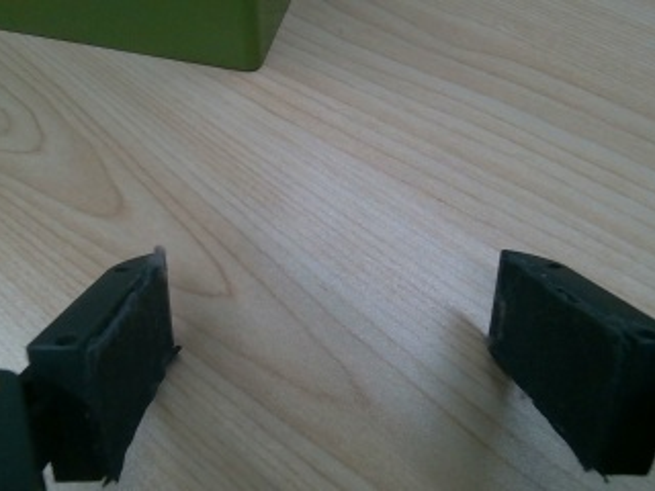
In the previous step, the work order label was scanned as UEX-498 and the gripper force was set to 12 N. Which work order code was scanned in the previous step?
UEX-498
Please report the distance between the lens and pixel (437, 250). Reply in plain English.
Roughly 14.8 cm from the viewpoint.
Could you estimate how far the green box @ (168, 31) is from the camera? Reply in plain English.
17.3 cm from the camera.
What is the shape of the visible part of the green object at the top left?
It is box-like, with flat sides meeting at a slightly rounded corner.
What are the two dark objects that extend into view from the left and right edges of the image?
They are the two fingers of the gripper.
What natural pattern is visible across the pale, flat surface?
Woodgrain
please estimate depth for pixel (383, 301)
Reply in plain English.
13.8 cm.
